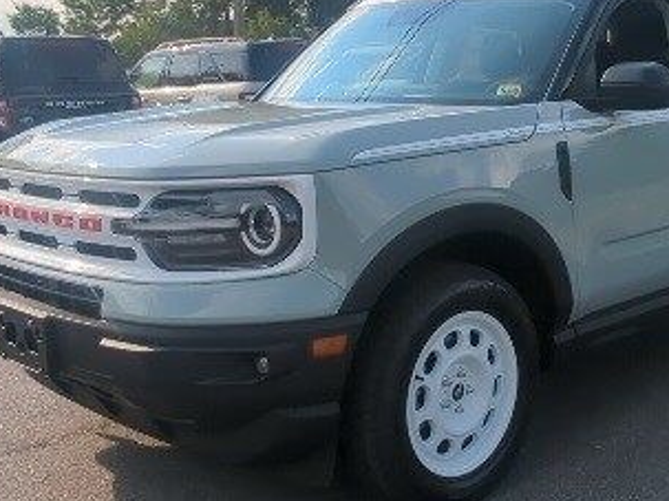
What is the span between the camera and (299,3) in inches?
2643

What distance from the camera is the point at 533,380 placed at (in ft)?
13.0

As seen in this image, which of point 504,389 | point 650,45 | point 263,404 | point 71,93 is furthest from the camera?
point 71,93

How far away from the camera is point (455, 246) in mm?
3778

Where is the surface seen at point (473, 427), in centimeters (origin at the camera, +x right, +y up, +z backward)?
(50, -63, -383)

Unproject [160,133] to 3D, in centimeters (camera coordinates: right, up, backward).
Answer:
(-59, 40, -374)

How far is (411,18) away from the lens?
4907 mm

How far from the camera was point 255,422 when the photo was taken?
3.28 meters

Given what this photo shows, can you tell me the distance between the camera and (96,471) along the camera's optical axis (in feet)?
13.9

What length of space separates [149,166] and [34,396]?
7.05 feet

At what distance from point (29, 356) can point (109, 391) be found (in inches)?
15.9

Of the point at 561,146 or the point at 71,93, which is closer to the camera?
the point at 561,146

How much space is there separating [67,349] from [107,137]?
0.79 m

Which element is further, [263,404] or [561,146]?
[561,146]

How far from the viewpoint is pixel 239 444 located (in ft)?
11.0

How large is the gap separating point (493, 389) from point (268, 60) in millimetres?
11704

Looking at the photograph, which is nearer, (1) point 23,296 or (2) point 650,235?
(1) point 23,296

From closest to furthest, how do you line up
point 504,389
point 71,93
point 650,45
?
point 504,389 → point 650,45 → point 71,93

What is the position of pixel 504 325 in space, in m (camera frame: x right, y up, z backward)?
(0.61, -0.27, -3.84)

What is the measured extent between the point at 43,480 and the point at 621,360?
289 cm

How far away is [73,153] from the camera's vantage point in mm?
3691

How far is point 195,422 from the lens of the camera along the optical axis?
10.7 feet

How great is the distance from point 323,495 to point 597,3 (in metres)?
2.25
